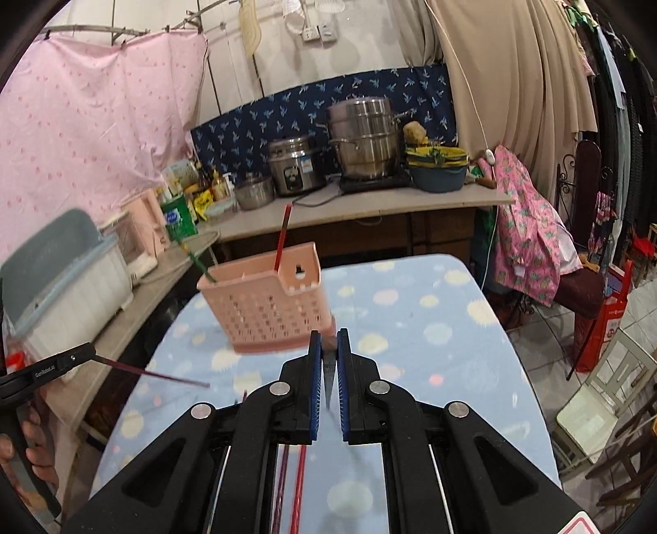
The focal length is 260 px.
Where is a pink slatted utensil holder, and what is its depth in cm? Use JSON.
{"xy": [265, 310], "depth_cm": 36.5}
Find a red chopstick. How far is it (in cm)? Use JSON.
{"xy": [288, 208], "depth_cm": 36.4}
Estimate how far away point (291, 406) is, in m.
0.071
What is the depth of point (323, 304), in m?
0.377
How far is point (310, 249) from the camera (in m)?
0.382
